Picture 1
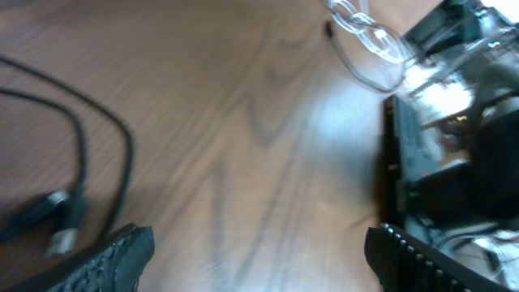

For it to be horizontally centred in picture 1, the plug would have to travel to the right.
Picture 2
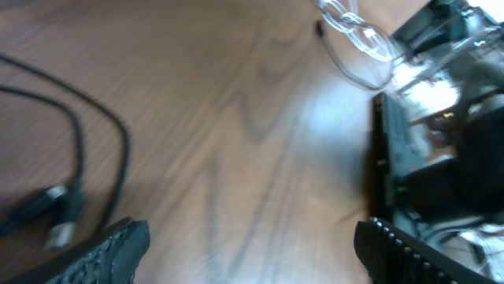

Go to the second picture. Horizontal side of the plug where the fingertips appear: right
